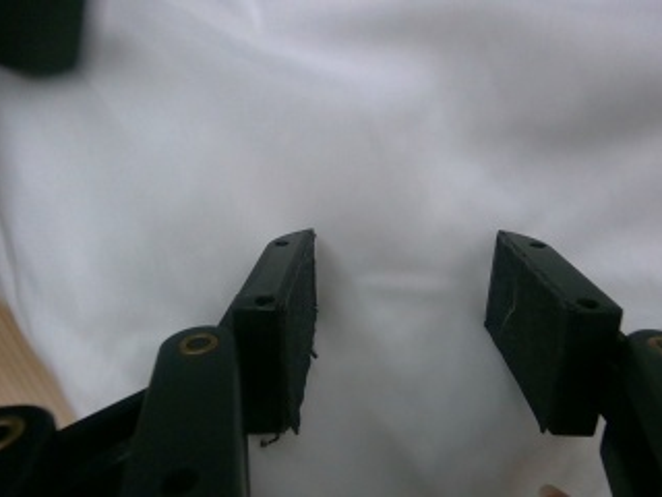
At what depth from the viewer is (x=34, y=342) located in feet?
0.466

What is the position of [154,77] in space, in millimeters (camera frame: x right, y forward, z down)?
(-63, 165, -61)

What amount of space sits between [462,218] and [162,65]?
119mm

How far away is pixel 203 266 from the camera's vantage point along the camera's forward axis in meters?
0.145

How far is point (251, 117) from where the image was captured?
15.9 cm

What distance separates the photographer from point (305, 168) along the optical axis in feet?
0.501

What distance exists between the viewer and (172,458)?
5.0 cm

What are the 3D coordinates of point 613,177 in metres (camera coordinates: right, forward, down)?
(0.093, 0.142, -0.024)

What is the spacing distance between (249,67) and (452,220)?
90 mm

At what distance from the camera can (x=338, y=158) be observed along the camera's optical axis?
15.2 cm

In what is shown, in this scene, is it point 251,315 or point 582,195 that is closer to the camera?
point 251,315

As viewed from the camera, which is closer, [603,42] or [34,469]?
[34,469]

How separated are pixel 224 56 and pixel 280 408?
0.132 meters

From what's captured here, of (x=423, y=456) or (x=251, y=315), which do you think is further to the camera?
(x=423, y=456)

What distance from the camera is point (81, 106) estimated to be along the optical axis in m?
0.164

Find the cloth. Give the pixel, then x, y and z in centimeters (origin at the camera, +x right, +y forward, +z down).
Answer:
(439, 125), at (3.8, 15.3, -4.2)

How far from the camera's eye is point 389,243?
0.464 feet

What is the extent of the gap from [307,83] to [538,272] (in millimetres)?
110
